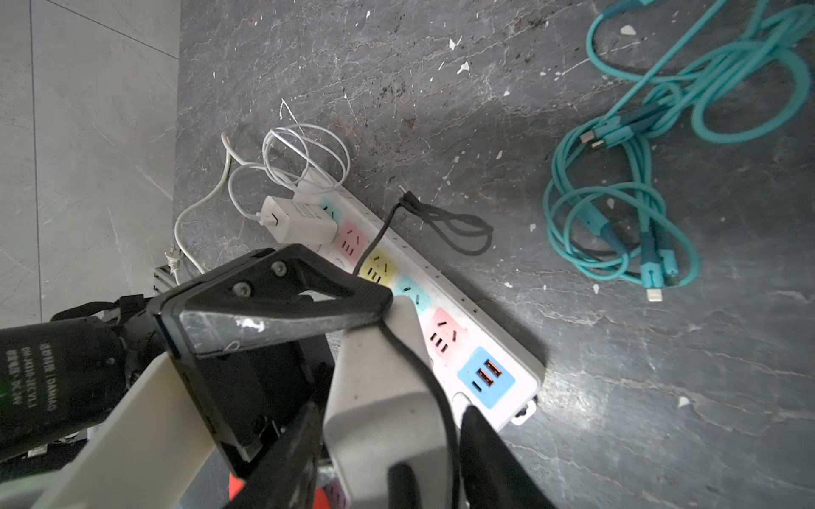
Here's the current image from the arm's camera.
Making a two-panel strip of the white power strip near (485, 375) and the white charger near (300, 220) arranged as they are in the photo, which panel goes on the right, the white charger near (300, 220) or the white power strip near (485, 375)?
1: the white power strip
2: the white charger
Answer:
1: the white power strip
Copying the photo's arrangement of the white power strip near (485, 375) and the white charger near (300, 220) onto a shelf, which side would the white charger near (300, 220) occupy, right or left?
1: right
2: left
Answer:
2: left
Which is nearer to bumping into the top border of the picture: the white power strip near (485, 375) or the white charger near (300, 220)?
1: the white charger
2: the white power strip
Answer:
1: the white charger
